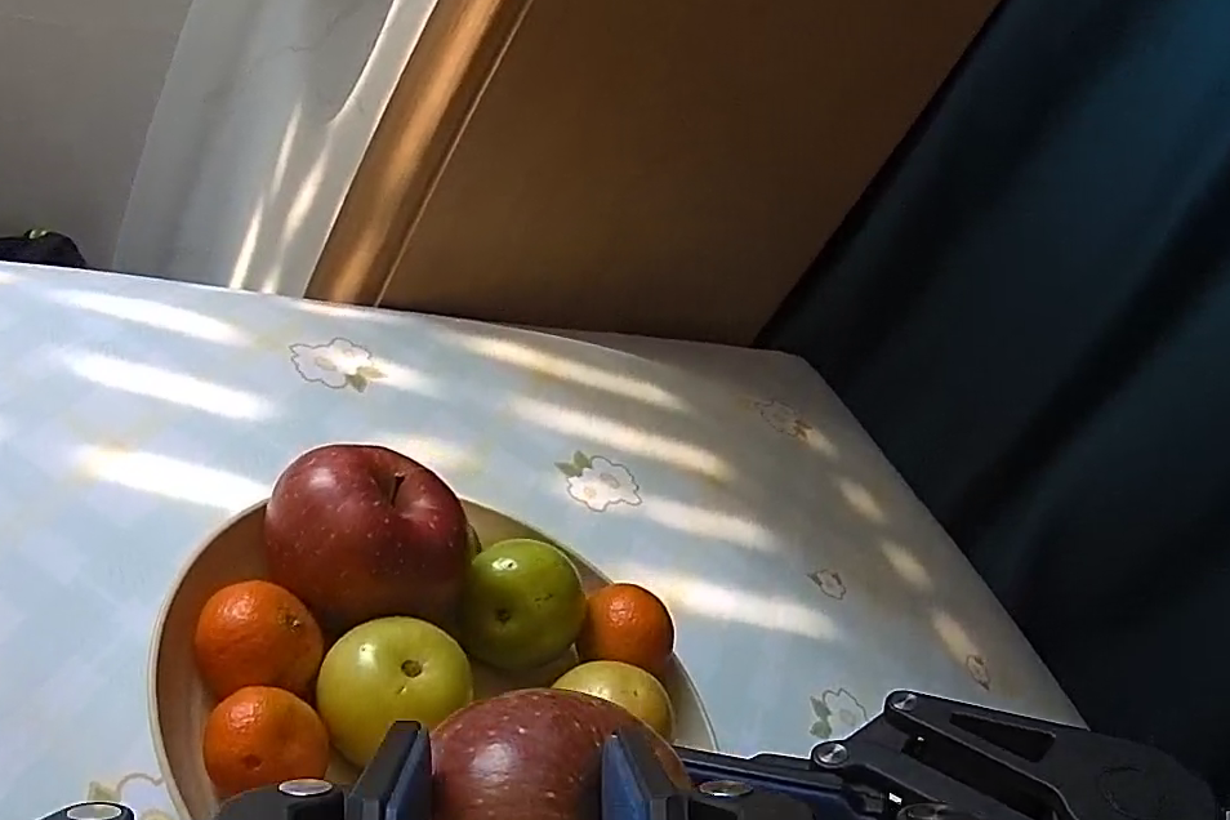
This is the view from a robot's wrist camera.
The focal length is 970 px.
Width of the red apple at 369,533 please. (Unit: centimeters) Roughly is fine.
Roughly 6 centimeters

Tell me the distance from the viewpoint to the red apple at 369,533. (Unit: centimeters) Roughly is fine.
Roughly 28 centimeters

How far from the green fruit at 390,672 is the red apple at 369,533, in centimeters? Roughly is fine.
Roughly 4 centimeters

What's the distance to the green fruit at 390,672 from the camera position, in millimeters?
Roughly 270 millimeters

